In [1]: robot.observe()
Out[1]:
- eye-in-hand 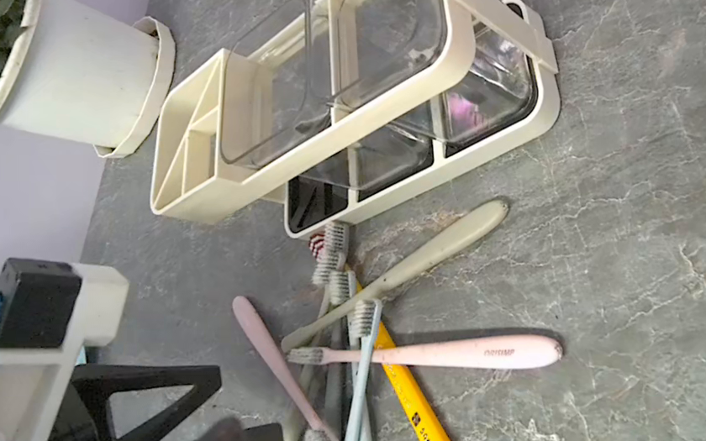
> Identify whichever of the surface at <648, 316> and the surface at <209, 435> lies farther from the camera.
The surface at <648, 316>.
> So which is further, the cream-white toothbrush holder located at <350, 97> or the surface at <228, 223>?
The surface at <228, 223>.
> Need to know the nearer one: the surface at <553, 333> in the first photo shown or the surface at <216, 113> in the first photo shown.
The surface at <553, 333> in the first photo shown.
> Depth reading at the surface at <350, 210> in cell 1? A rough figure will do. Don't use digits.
Three hundred ninety-nine millimetres.
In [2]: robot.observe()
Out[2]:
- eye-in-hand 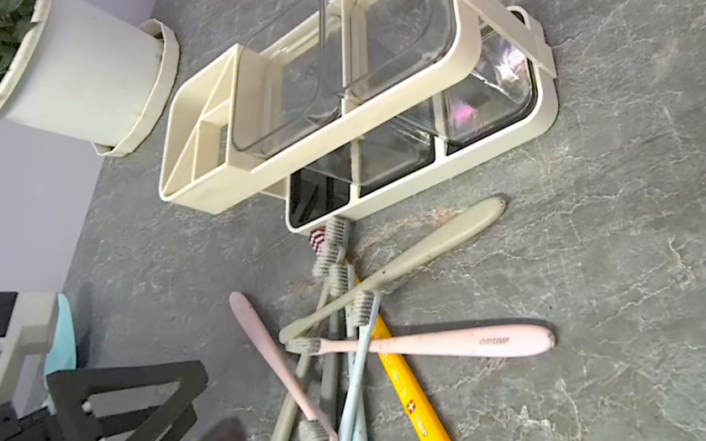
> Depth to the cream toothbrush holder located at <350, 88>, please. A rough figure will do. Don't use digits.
Two hundred ninety millimetres.
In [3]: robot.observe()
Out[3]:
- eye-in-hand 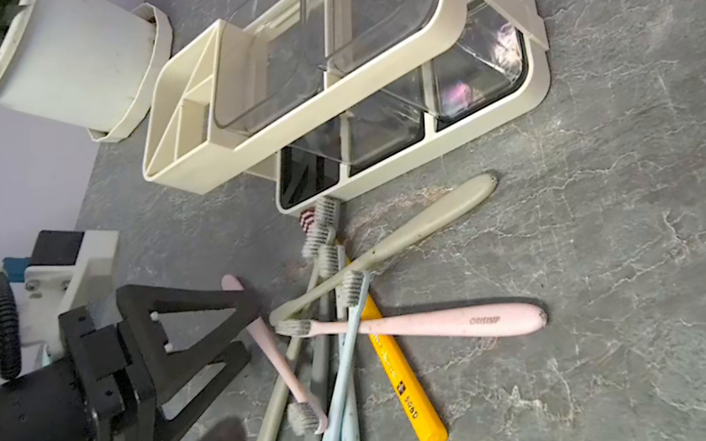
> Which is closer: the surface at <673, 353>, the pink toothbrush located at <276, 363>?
The surface at <673, 353>.
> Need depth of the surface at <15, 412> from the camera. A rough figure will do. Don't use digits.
Three hundred forty-four millimetres.
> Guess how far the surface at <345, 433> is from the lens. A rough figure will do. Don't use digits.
Three hundred sixty millimetres.
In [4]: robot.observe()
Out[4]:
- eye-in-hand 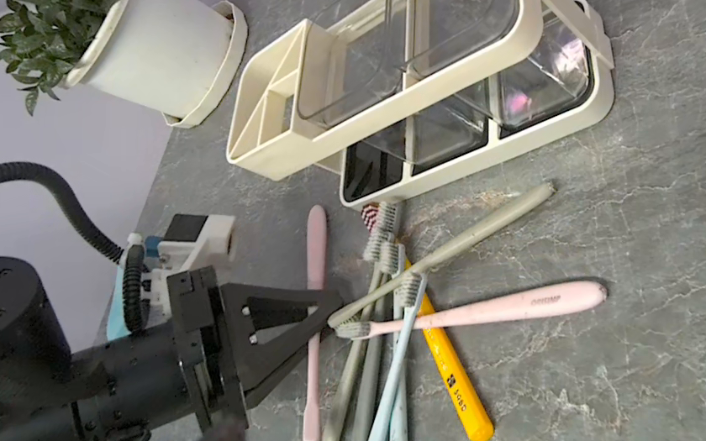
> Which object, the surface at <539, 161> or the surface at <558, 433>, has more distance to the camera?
The surface at <539, 161>.
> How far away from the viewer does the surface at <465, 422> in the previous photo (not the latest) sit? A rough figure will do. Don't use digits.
Three hundred eight millimetres.
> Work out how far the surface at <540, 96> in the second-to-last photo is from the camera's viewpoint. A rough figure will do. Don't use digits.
Three hundred two millimetres.
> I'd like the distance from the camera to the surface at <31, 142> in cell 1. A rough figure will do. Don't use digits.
Seven hundred ninety-seven millimetres.
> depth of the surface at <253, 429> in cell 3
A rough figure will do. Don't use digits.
Four hundred forty millimetres.
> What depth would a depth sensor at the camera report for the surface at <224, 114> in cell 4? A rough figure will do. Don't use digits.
Seven hundred fifteen millimetres.
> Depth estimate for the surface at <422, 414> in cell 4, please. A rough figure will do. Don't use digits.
Three hundred sixty-four millimetres.
